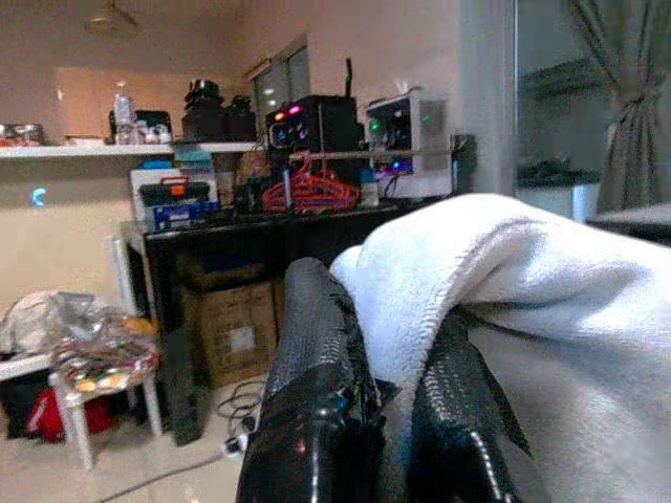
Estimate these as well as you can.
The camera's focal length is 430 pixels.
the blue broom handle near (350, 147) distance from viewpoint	Not found.
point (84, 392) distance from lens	47 inches.
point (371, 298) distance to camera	3 inches.
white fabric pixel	(545, 303)
